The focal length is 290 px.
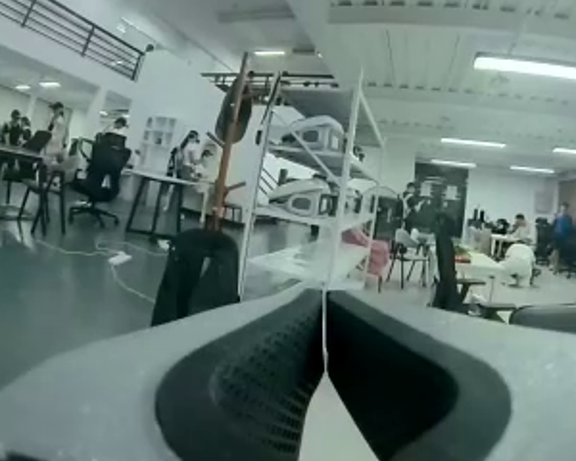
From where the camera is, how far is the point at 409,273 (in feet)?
14.57

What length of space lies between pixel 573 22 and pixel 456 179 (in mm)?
4102

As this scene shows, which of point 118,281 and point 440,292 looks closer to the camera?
point 440,292

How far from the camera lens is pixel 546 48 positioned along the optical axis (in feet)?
5.97

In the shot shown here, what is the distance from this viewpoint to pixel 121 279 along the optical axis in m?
2.19

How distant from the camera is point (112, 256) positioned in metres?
2.59

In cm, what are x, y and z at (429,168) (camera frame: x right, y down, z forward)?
(284.3, -116.1, 531.2)

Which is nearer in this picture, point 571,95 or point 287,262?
point 287,262

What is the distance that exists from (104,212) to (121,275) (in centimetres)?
191.8

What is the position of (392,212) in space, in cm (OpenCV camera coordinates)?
(173.2, -25.5, 465.1)

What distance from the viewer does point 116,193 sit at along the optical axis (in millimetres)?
3507

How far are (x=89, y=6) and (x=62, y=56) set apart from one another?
122.2 cm

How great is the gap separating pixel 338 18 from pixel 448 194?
14.464 feet

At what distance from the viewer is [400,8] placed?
1.86 m

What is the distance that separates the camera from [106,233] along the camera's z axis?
3.21 m

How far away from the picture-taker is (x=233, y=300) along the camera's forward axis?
1.08 meters

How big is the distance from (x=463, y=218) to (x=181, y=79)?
6.79m

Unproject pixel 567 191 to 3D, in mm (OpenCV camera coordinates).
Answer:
(5865, -438, 4529)

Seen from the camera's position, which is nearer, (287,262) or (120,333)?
(120,333)

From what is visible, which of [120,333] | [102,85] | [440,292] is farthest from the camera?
[102,85]

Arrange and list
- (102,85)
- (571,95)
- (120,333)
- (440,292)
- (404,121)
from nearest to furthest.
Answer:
(120,333) → (440,292) → (571,95) → (404,121) → (102,85)

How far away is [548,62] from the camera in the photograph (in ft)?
5.28

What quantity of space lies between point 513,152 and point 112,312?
646.8cm
